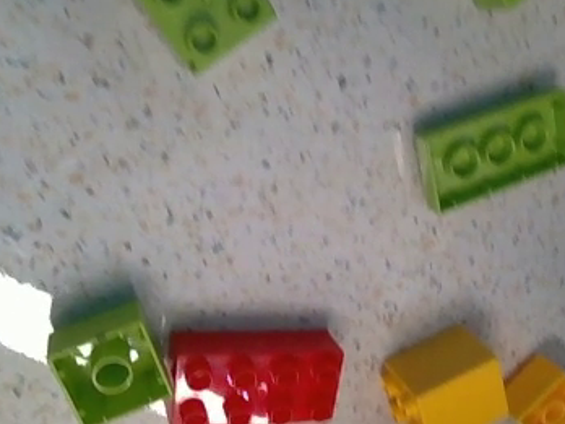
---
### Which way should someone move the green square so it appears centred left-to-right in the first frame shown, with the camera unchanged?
right

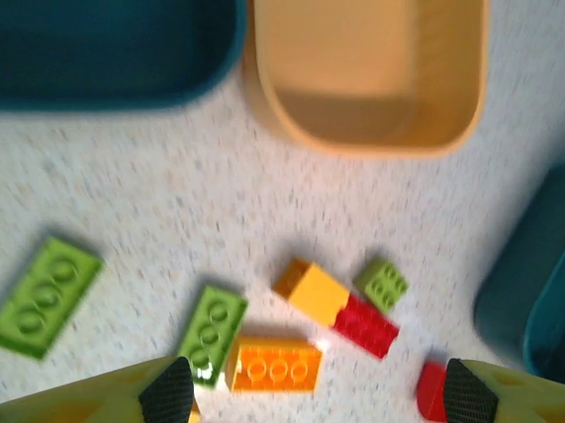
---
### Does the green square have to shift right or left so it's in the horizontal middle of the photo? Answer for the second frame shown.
left

